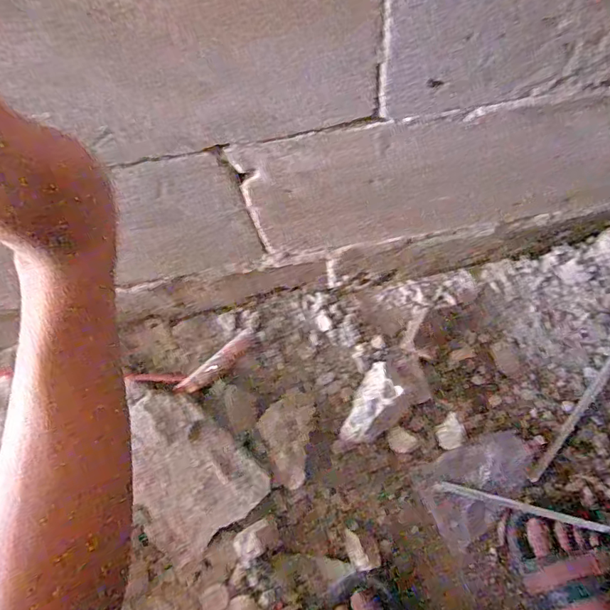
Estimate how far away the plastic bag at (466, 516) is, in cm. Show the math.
Endpoints: (436, 527), (531, 443)
Actual size ≈ 16.9 cm
Size in the image = sqrt((531 - 436)^2 + (527 - 443)^2) = 127 px
Focal length ≈ 470 px
Depth = focal length * actual size / size in the image = 470 * 16.9 / 127 = 62.5 cm
